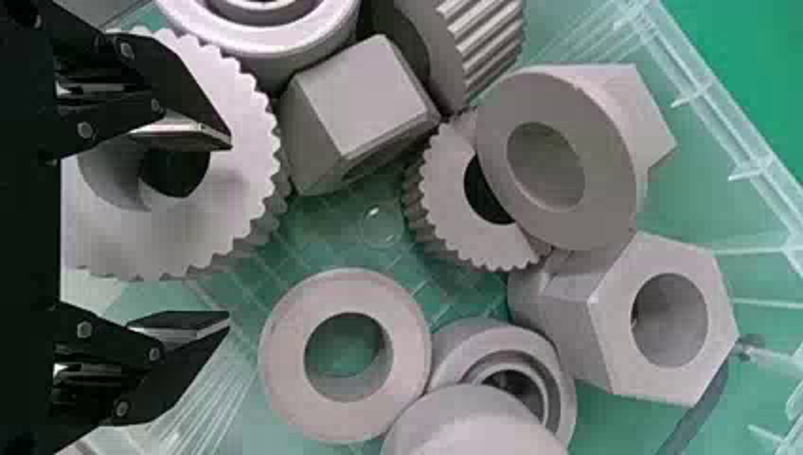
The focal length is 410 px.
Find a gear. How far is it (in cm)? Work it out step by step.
Location: (472, 237)
Opposite edges: (430, 146), (488, 269)
Apparent size = √((488 − 430)² + (269 − 146)²) = 136 px
Actual size ≈ 8.3 cm
Depth = focal length × actual size / apparent size = 410 × 8.3 / 136 = 25.0 cm
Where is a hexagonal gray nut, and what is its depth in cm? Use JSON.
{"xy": [358, 110], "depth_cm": 20.2}
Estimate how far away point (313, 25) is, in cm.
18.5
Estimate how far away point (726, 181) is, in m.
0.208
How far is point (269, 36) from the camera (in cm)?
18.1
